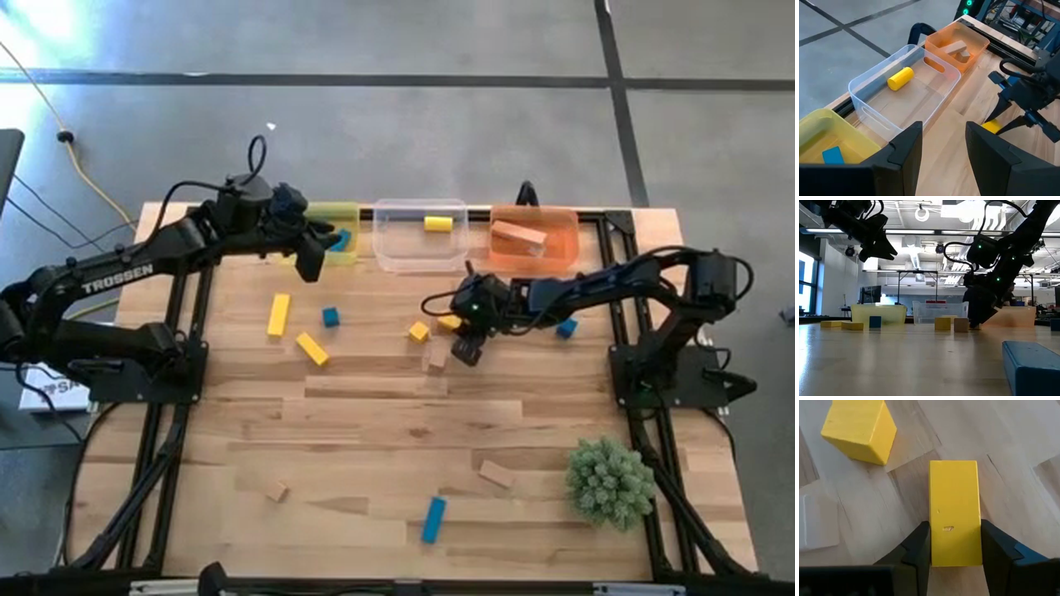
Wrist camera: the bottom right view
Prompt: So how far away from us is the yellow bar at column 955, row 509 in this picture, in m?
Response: About 0.098 meters from the camera.

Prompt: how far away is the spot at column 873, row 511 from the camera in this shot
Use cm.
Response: Around 12.1 centimeters.

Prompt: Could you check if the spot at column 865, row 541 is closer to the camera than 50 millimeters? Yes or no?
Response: no

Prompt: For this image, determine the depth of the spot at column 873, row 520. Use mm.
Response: I'd estimate 119 millimeters.

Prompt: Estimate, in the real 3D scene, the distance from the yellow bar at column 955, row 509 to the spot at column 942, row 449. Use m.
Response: Looks like 0.049 meters.

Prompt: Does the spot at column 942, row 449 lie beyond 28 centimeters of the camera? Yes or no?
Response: no

